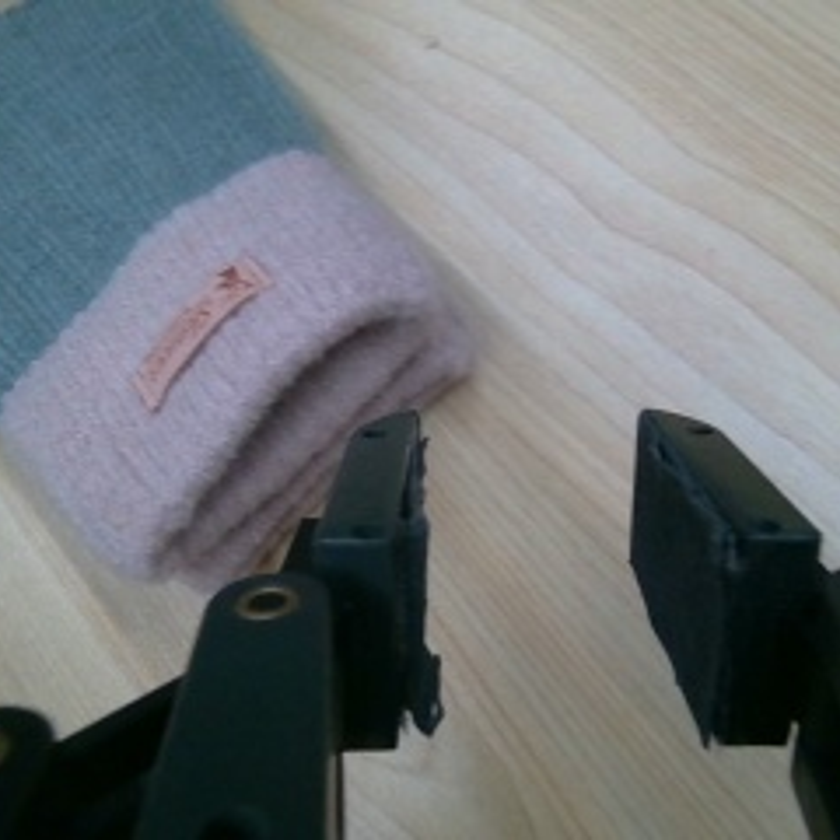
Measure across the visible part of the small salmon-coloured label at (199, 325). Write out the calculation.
Real span ≈ 3.0 cm
Edge pixels: (141, 392), (255, 263)
Span in the image = sqrt((255 - 141)^2 + (392 - 263)^2) = 172 px
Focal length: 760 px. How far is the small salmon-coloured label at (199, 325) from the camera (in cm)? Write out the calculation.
Depth = focal length * real span / span in the image = 760 * 3.0 / 172 = 13.3 cm
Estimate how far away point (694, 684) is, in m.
0.082
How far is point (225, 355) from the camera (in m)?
0.130
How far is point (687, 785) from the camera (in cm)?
14.4
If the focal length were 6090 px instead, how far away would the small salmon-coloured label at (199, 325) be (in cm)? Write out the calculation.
Depth = focal length * real span / span in the image = 6090 * 3.0 / 172 = 106.2 cm
